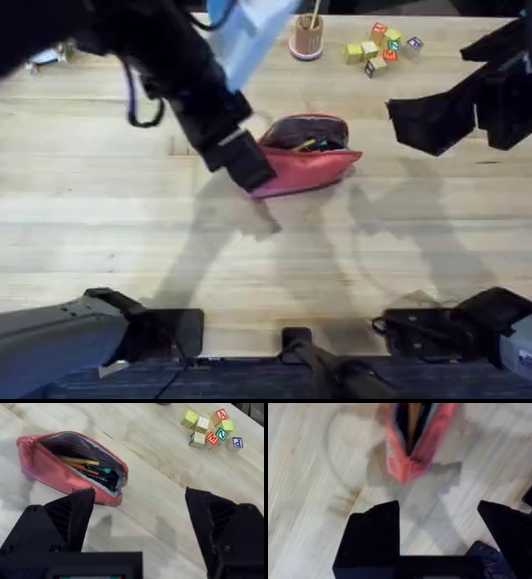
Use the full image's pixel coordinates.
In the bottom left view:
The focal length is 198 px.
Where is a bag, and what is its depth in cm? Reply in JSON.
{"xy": [50, 470], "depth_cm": 36.6}
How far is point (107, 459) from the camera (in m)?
0.397
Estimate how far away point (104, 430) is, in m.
0.491
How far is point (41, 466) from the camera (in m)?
0.368
